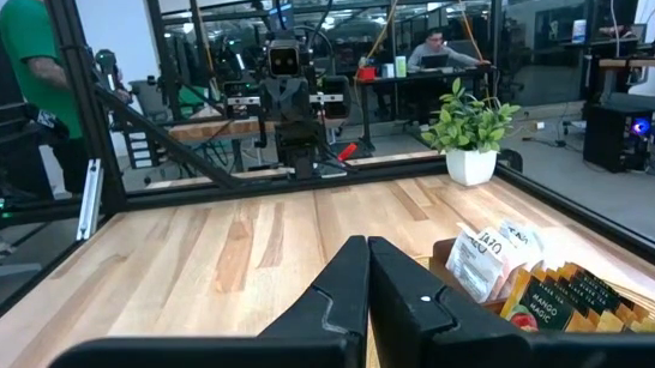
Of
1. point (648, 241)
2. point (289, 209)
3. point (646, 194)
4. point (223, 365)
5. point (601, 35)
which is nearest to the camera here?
point (223, 365)

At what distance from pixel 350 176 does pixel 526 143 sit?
412.4cm

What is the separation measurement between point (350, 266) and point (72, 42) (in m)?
0.749

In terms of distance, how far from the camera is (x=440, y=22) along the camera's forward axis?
4.219 metres

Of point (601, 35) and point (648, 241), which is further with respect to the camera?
point (601, 35)

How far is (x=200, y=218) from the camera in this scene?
678 millimetres

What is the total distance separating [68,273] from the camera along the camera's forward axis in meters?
0.525

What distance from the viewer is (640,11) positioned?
335.1 centimetres

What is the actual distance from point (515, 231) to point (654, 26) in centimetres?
425.3

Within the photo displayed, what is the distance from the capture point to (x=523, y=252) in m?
0.315

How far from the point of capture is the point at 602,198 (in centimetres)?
268.3

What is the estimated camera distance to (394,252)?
92 mm

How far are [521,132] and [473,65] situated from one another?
38.11 inches

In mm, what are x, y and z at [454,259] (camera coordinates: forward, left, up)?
(353, -116, -69)

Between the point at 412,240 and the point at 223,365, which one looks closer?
the point at 223,365

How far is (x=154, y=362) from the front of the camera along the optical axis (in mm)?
34

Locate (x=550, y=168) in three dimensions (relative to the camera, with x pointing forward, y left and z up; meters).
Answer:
(3.402, -1.983, 0.138)

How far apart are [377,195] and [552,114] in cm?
441.8

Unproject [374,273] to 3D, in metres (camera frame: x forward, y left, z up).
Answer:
(0.088, -0.011, -0.020)

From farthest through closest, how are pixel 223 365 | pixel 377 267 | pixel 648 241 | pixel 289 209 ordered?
pixel 289 209 → pixel 648 241 → pixel 377 267 → pixel 223 365

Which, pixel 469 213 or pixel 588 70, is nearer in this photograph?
pixel 469 213

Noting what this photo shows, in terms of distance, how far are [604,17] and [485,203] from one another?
13.902 feet

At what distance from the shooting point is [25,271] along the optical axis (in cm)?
226.9
